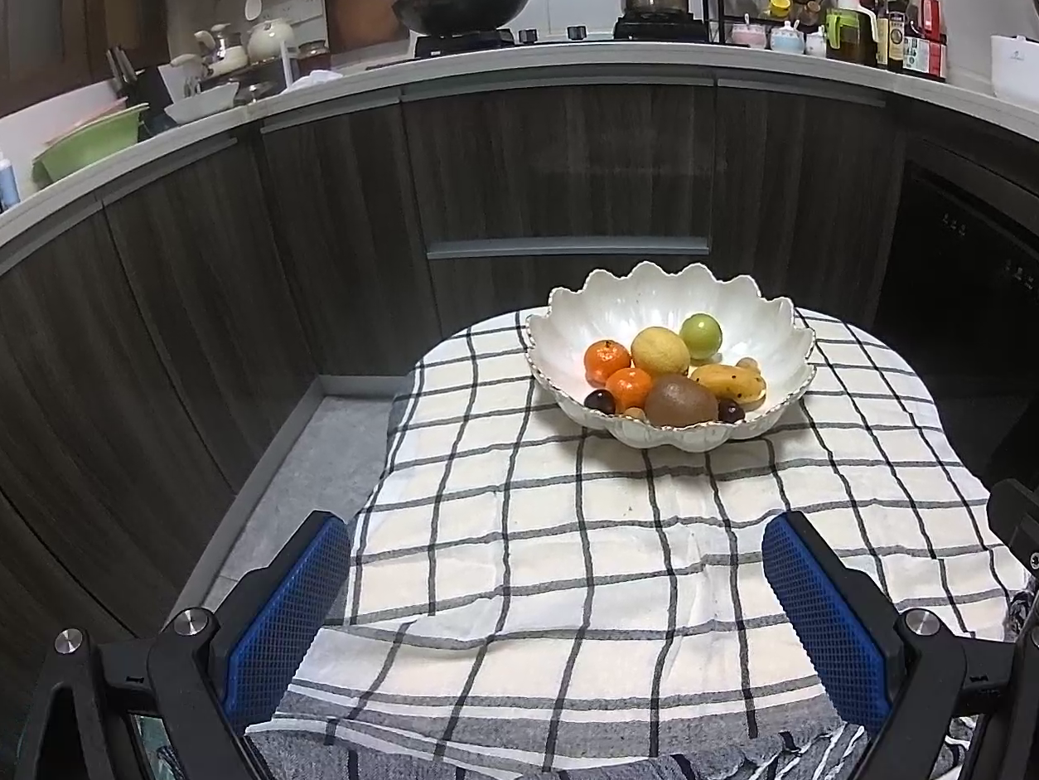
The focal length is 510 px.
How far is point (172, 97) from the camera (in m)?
1.049
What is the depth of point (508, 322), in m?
0.654
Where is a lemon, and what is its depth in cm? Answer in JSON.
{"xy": [660, 351], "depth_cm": 48.5}
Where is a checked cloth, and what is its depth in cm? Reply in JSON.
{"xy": [554, 643], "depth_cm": 30.4}
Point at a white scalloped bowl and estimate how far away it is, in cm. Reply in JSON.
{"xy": [761, 329], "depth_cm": 53.4}
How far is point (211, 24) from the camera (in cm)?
108.7
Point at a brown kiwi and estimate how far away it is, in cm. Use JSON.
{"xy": [674, 404], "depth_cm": 42.7}
